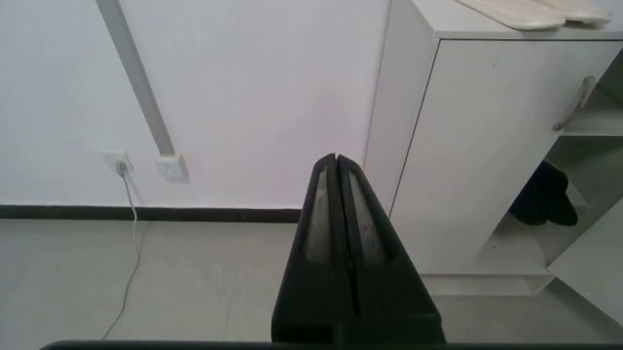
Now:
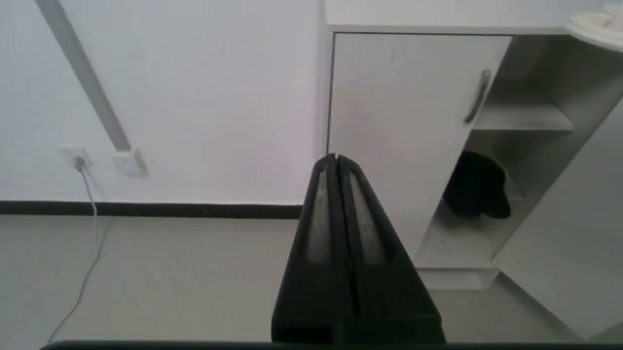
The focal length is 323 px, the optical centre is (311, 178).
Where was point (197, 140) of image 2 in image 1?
[244, 144]
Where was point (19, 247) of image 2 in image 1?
[60, 252]
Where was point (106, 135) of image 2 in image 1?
[152, 140]
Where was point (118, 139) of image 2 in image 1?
[163, 144]
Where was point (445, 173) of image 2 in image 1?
[521, 181]
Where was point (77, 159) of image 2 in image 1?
[119, 164]
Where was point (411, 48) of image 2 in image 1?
[516, 54]
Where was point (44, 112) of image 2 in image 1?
[92, 117]
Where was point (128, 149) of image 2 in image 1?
[172, 154]
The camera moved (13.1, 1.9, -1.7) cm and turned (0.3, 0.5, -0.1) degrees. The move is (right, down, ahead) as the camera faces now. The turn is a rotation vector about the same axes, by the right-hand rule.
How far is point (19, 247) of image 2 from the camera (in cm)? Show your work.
Same point in image 1: (60, 252)
Lens distortion: small
Without the rotation = (60, 252) rotated by (-0.3, -0.5, 0.1) degrees = (55, 254)
Shift in x = 55 - 19 = 36 px
Pixels from centre = 55 - 311 = -256 px
Depth = (focal length · move right - pixels from centre · move ahead) / shift = (323 · 13.1 - (-256) · (-1.7)) / 36 = (4231.3 - 435.2) / 36 = 3796.1 / 36 = 105.4 cm
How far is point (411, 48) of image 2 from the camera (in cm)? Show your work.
Same point in image 1: (516, 54)
Lens distortion: small
Without the rotation = (516, 54) rotated by (-0.3, -0.5, 0.1) degrees = (512, 57)
Shift in x = 512 - 411 = 101 px
Pixels from centre = 512 - 311 = 201 px
Depth = (focal length · move right - pixels from centre · move ahead) / shift = (323 · 13.1 - 201 · (-1.7)) / 101 = (4231.3 - (-341.7)) / 101 = 4573 / 101 = 45.3 cm
